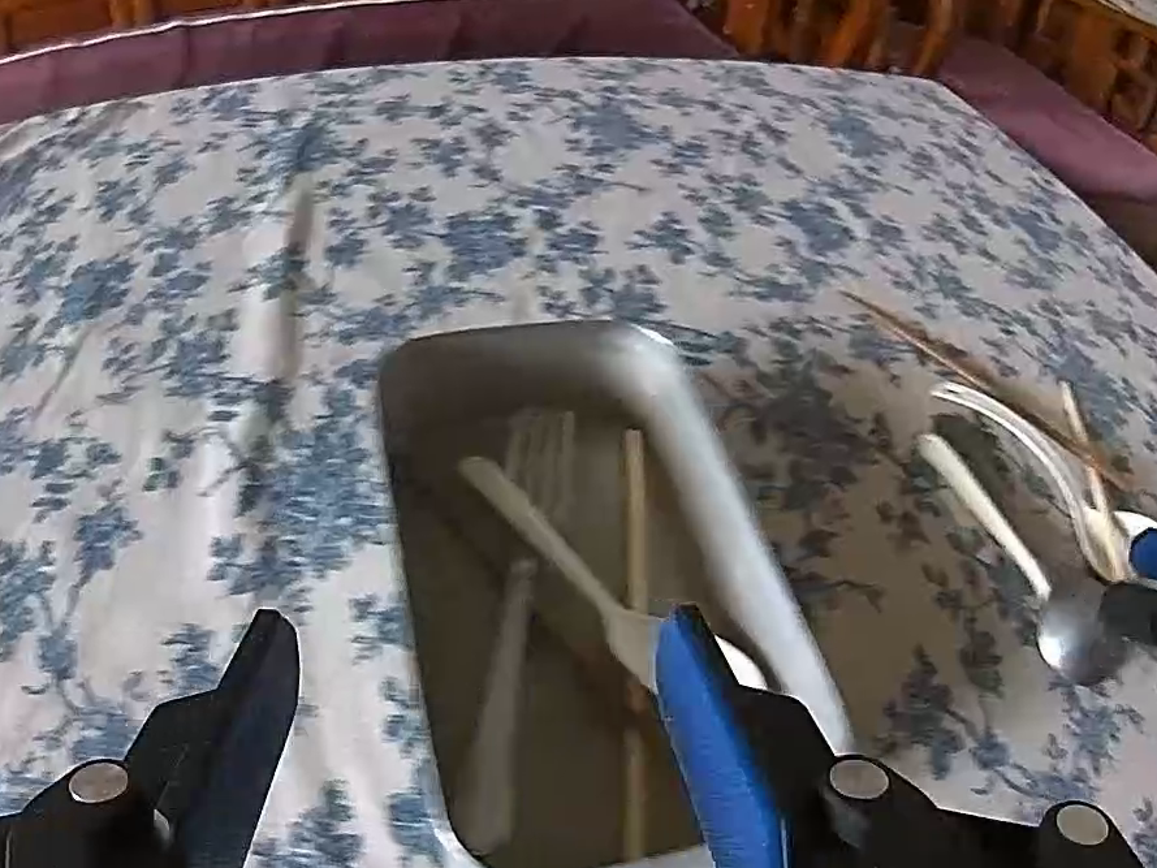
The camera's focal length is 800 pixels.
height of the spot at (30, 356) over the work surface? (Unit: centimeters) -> 0.0 cm
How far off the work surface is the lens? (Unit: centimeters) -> 26.2 cm
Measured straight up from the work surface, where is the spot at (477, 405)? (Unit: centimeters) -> 2.0 cm
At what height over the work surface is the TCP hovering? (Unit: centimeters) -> 14.2 cm
